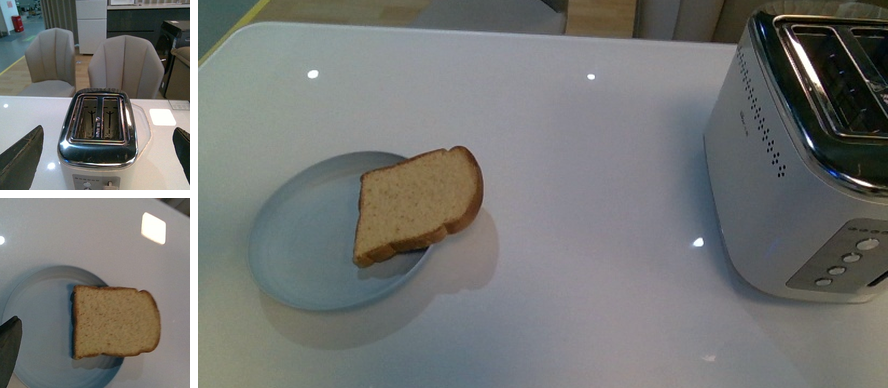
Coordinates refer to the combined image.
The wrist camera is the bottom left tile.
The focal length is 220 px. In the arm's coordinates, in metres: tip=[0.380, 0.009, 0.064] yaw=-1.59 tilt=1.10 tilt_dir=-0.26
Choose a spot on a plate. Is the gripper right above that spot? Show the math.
Plate: at (38, 332)
Going straight down, the gripper lands at: (19, 374)
Offset right in the picture ≈ 0.021 m
Offset up in the picture ≈ 0.060 m
Picture right, in the arm's axes = (cos(yaw), sin(yaw)) = (cos(-1.59), sin(-1.59)) = (-0.019, -1.000)
Picture up, in the arm's axes = (-sin(yaw), cos(yaw)) = (1.000, -0.019)
Move = offset right * picture right + offset up * picture up = 0.021 * (-0.019, -1.000) + 0.060 * (1.000, -0.019) = (0.060, -0.022) m
New position = tip + move = (0.380, 0.009) + (0.060, -0.022) = (0.440, -0.013) m
Length of the move = sqrt(0.060^2 + (-0.022)^2) = 0.064 m
Lined up (within 0.02 m)? 0.064 >= 0.02, so no
